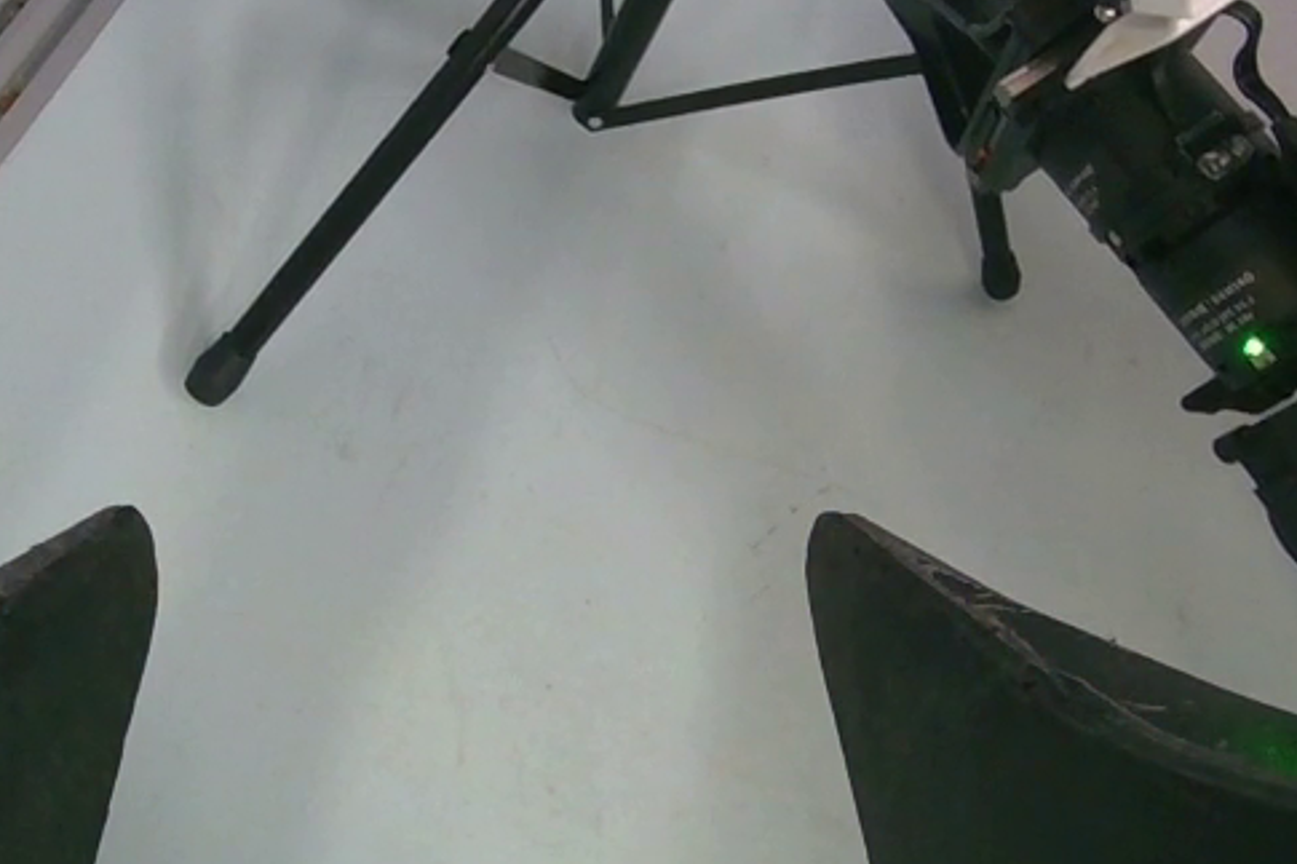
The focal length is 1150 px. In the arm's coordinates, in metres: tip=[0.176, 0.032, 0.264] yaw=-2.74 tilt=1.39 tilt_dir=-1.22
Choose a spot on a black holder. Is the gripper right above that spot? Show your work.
Black holder: pixel (632, 22)
Where the gripper would land: (278, 836)
Error right in the image ≈ 0.117 m
Error up in the image ≈ 0.320 m
Image right, in the arm's axes = (cos(yaw), sin(yaw)) = (cos(-2.74), sin(-2.74)) = (-0.920, -0.391)
Image up, in the arm's axes = (-sin(yaw), cos(yaw)) = (0.391, -0.920)
Move = error right × image right + error up × image up = 0.117 × (-0.920, -0.391) + 0.320 × (0.391, -0.920) = (0.017, -0.340) m
Goal = tip + move = (0.176, 0.032) + (0.017, -0.340) = (0.193, -0.308) m
Distance to move = √(0.017² + (-0.340)²) = 0.340 m
Lined up (within 0.02 m)? 0.340 ≥ 0.02, so no
